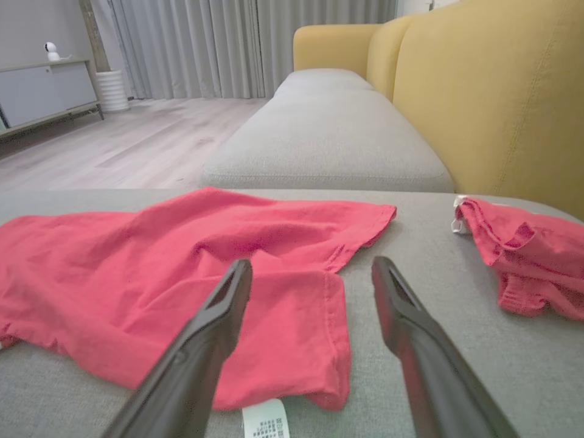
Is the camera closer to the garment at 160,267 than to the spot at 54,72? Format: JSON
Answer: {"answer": true}
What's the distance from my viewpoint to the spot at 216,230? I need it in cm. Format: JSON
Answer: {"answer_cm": 26.9}
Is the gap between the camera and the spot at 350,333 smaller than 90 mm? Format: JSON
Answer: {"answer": false}
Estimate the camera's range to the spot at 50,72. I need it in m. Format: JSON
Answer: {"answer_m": 2.284}
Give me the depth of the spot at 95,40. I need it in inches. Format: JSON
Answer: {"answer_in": 116.9}
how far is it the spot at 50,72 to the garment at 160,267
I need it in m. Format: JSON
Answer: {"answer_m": 2.836}
